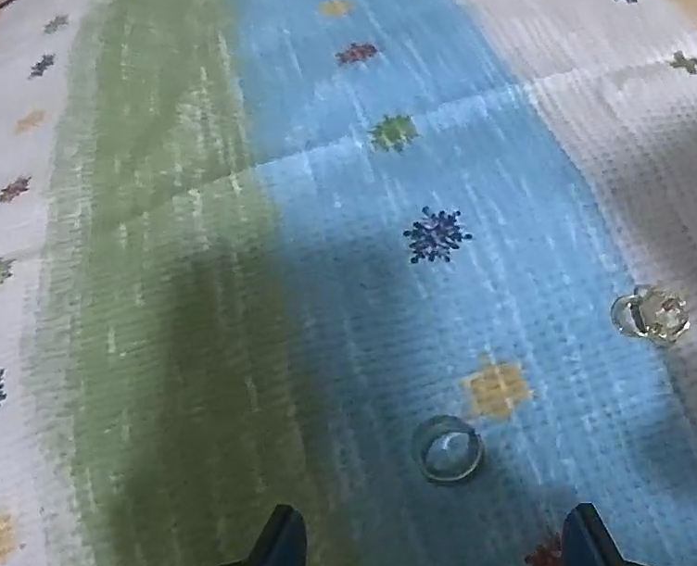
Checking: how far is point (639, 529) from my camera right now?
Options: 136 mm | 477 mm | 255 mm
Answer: 136 mm
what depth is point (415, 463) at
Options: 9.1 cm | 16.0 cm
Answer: 16.0 cm
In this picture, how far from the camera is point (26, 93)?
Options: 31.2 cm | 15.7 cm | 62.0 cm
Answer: 31.2 cm
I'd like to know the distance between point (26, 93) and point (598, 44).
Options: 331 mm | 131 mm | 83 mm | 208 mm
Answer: 331 mm
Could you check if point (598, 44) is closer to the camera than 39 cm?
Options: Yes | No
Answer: Yes
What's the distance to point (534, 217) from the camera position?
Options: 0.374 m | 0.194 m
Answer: 0.194 m
